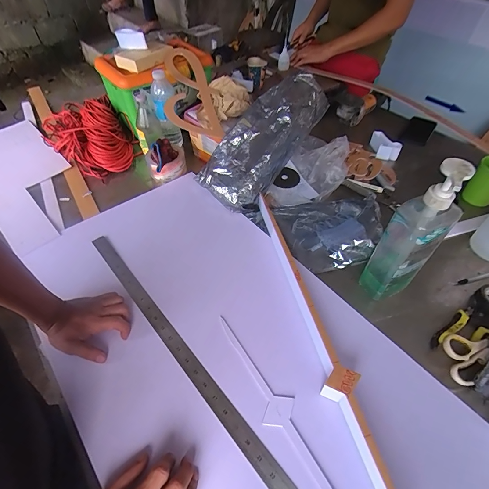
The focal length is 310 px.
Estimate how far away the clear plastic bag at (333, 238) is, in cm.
67.2
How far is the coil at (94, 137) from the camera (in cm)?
89.1
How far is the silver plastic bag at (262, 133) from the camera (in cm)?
75.3
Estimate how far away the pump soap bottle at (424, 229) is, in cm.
50.5
